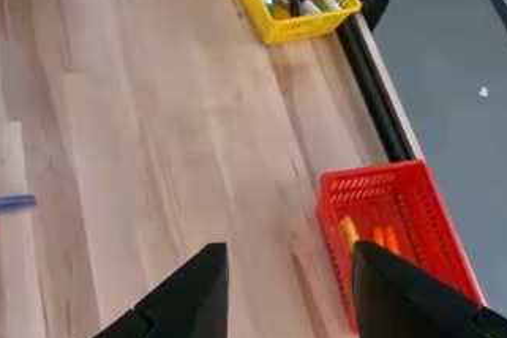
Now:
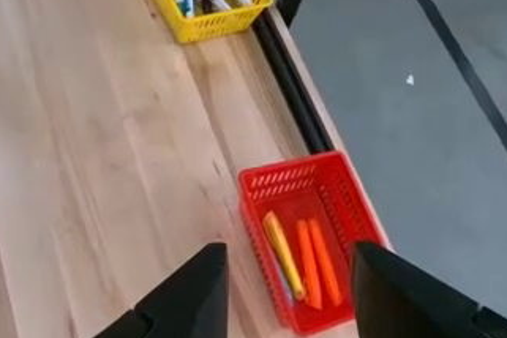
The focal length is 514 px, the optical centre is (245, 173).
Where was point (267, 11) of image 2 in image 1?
[353, 16]
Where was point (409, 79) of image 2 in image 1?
[483, 92]
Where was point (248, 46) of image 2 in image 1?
[332, 50]
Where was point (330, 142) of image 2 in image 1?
[411, 150]
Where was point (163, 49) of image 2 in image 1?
[248, 49]
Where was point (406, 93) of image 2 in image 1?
[483, 107]
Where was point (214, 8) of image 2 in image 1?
[301, 11]
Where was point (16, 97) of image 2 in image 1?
[108, 89]
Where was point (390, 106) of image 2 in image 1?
[461, 118]
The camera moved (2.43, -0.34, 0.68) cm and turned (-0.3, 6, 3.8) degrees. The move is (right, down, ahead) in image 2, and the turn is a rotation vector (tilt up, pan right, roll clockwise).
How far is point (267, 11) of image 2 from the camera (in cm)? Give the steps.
Match in image 1: (353, 16)
Lens distortion: small
Corrected for the turn = (353, 16) rotated by (0.3, -6, -3.8) degrees = (287, 11)
Disparity in x = 287 - 267 = 20 px
Pixels from centre = 287 - 245 = 42 px
Depth = (focal length · move right - pixels from centre · move ahead) / disparity = (514 · 2.43 - 42 · 0.68) / 20 = (1249.02 - 28.56) / 20 = 1220.46 / 20 = 61.0 cm
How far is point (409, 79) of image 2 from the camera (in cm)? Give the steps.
Match in image 1: (483, 92)
Lens distortion: small
Corrected for the turn = (483, 92) rotated by (0.3, -6, -3.8) degrees = (415, 79)
Disparity in x = 415 - 409 = 6 px, too small to triangulate
Depth by eye ≈ 184.8 cm
